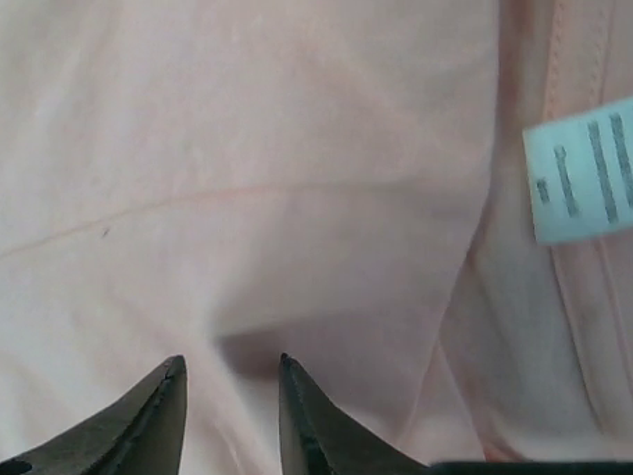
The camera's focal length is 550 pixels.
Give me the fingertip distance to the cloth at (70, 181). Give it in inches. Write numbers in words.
Three inches

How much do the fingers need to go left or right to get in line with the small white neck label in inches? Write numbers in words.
Three inches to the right

